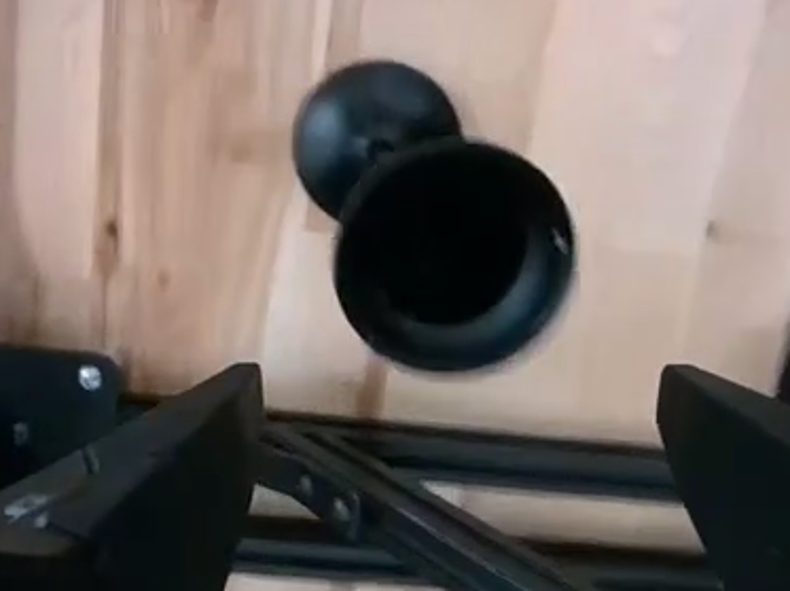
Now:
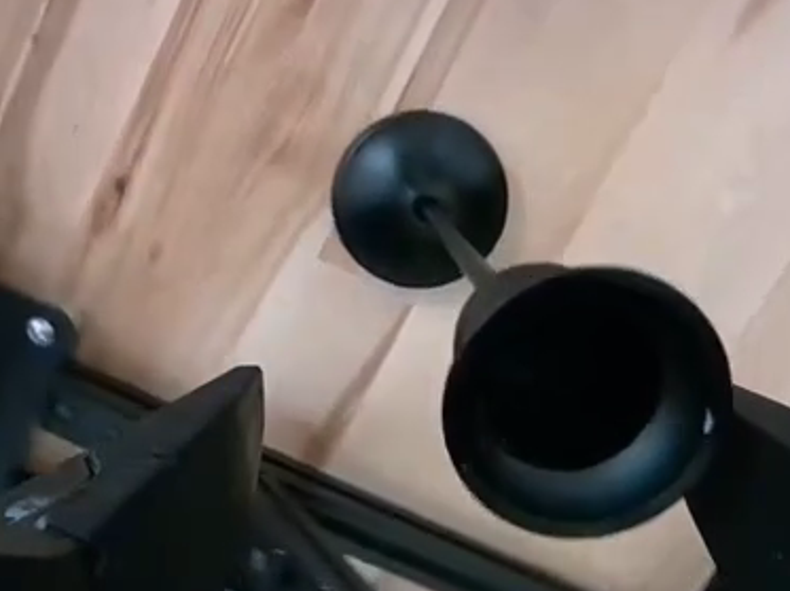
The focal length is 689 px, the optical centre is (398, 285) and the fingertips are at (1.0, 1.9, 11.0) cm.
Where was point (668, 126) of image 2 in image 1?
out of view
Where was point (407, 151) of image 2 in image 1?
[350, 104]
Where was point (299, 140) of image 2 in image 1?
[250, 131]
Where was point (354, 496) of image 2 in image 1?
[419, 430]
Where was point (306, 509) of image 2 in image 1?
[373, 455]
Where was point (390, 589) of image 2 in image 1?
[477, 501]
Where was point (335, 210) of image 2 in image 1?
[304, 181]
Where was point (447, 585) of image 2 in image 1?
[529, 481]
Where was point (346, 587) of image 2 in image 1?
[430, 511]
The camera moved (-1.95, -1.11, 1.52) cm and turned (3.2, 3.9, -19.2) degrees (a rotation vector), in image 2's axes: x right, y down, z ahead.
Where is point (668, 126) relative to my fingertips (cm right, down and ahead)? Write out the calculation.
In image 1: out of view, so can't triangulate
Estimated depth ≈ 27.8 cm
Right of the camera = (x - centre x) * depth / focal length = (668 - 398) * 27.8 / 689 = 10.9 cm
Down from the camera = (y - centre y) * depth / focal length = (126 - 285) * 27.8 / 689 = -6.4 cm
From the fingertips = (right, down, depth) - fingertips = (10.9, -6.4, 27.8) - (1.0, 1.9, 11.0) = (9.9, -8.3, 16.8) cm
Would closing now pinch that exact spot? no
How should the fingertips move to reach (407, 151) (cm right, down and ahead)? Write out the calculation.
In image 1: (350, 104)
Lens distortion: small
Corrected for the turn = (350, 104) rotated by (-3.2, -3.9, 19.2) degrees = (360, 130)
Parallax in x = 360 - 407 = -47 px
Pixels from centre = 360 - 398 = -38 px
Depth = (focal length * move right - pixels from centre * move ahead) / parallax = (689 * (-1.95) - (-38) * 1.52) / (-47) = (-1343.55 - (-57.76)) / (-47) = -1285.79 / (-47) = 27.4 cm
Right of the camera = (x - centre x) * depth / focal length = (407 - 398) * 27.4 / 689 = 0.4 cm
Down from the camera = (y - centre y) * depth / focal length = (151 - 285) * 27.4 / 689 = -5.3 cm
From the fingertips = (right, down, depth) - fingertips = (0.4, -5.3, 27.4) - (1.0, 1.9, 11.0) = (-0.6, -7.2, 16.4) cm
Would closing now pinch that exact spot? no
